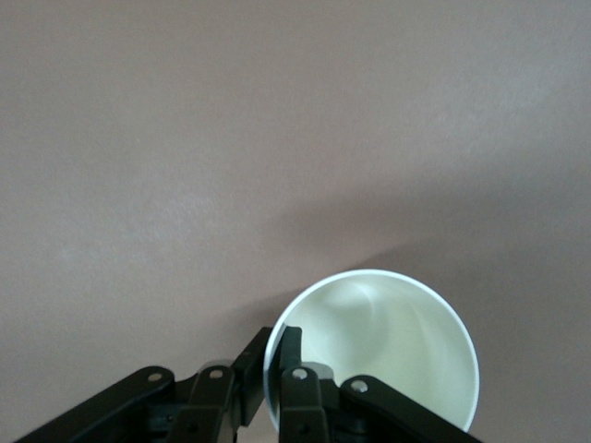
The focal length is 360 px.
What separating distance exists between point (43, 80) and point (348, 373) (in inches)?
9.76

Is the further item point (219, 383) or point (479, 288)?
point (479, 288)

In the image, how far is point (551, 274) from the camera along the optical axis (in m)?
0.212

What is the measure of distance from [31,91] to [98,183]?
0.066m

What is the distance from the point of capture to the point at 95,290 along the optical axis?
0.212 meters

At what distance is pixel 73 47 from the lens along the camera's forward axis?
8.22 inches

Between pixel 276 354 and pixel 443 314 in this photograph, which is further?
pixel 443 314

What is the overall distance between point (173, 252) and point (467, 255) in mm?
174

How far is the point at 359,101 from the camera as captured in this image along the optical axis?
21.0 centimetres

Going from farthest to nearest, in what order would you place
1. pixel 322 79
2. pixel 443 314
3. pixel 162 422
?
pixel 322 79 → pixel 443 314 → pixel 162 422

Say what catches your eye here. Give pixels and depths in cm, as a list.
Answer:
- cup (388, 351): 20.0 cm

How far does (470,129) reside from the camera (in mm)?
210

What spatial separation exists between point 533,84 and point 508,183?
0.060 m

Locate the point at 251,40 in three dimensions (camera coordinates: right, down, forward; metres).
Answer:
(-0.027, -0.109, 0.209)

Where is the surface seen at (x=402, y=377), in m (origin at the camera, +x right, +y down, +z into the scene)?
(0.055, 0.080, 0.187)

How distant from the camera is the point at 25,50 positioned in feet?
0.685

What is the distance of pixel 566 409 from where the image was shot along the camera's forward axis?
0.700ft

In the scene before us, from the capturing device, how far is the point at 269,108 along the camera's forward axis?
21.0cm
